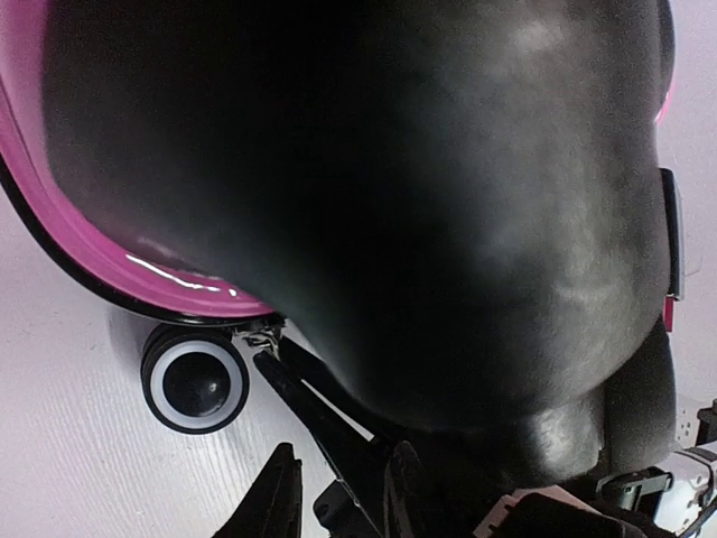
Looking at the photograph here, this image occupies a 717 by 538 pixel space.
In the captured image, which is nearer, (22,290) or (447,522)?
(447,522)

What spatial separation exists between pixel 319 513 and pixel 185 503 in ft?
0.376

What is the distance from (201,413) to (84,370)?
77 mm

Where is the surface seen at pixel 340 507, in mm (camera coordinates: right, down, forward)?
(-4, 107, 146)

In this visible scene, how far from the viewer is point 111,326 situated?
186mm

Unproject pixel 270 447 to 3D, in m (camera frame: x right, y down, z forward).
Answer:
(-0.055, 0.128, 0.241)

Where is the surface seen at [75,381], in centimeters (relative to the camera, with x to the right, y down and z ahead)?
(-15.4, 6.6, 17.0)

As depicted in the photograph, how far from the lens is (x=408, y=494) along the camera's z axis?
2.74 inches

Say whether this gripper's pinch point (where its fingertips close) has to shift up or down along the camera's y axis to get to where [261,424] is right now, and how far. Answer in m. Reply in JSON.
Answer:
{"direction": "down", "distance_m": 0.056}

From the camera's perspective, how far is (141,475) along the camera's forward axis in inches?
7.36

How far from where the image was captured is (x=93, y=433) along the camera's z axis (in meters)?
0.173

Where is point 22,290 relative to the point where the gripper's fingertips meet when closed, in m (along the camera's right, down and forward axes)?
(-0.176, -0.038, 0.062)

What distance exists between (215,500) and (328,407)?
0.551ft

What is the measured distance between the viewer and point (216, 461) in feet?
0.714

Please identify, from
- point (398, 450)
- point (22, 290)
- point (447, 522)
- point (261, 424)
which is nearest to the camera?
point (447, 522)

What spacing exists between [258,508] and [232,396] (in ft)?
0.415

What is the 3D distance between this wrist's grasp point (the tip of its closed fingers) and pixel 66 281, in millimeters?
178

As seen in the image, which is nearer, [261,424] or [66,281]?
[66,281]

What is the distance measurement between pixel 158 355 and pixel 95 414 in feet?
0.239

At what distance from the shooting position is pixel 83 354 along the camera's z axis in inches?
6.89

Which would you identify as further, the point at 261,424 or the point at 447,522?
the point at 261,424

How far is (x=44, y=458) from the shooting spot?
0.152 m

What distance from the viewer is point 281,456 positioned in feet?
0.268

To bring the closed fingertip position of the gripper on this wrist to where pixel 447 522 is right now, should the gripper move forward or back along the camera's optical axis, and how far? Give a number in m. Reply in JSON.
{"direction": "back", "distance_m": 0.035}

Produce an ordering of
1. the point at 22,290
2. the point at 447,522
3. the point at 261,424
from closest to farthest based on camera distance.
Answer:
the point at 447,522, the point at 22,290, the point at 261,424

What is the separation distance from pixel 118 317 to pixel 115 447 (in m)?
0.079

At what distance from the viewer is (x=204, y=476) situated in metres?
0.211
